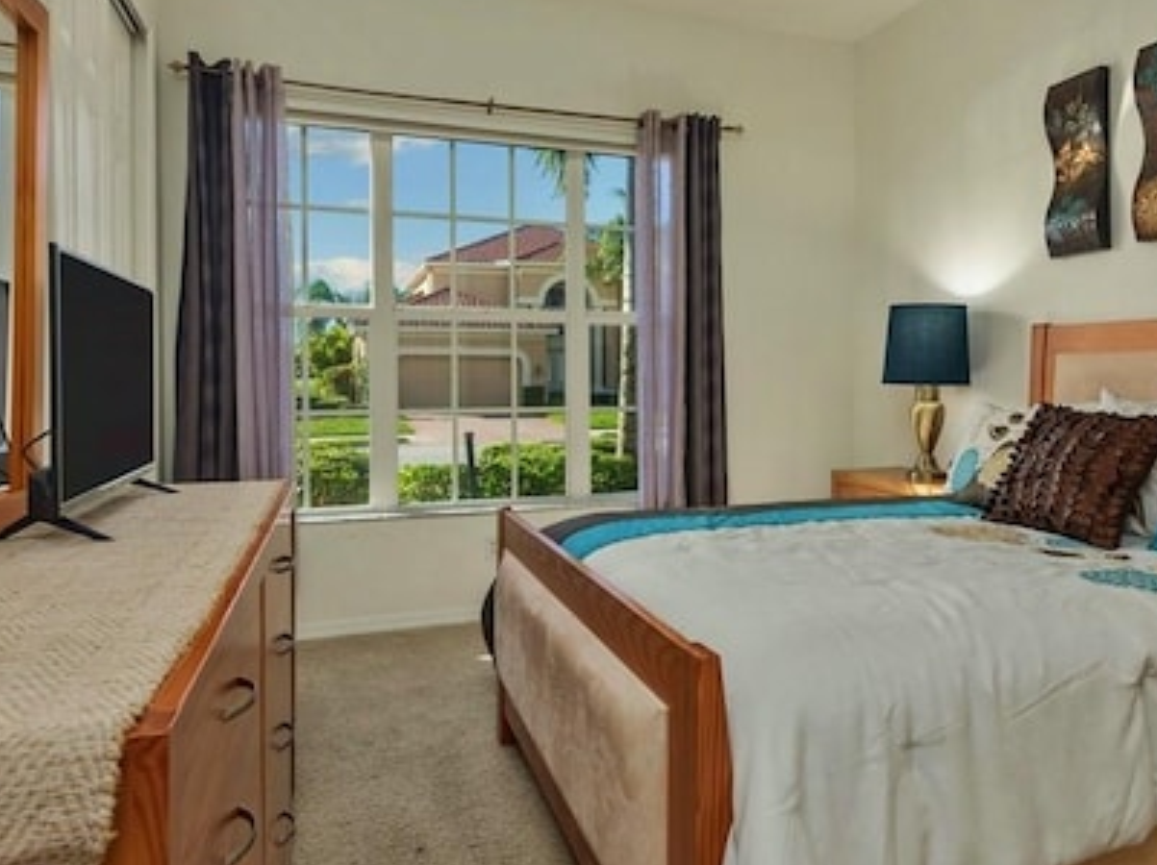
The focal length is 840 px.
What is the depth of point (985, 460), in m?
2.83
